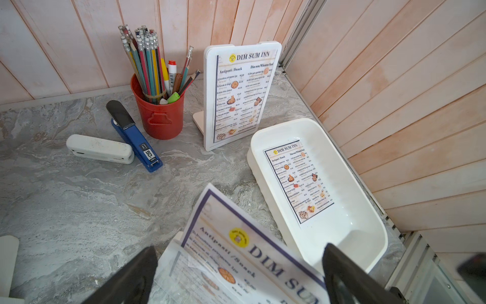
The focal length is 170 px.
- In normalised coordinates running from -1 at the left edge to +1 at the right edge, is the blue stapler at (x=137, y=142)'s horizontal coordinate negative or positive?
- negative
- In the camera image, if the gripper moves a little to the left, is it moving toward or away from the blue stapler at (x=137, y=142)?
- toward
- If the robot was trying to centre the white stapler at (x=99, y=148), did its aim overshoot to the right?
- yes
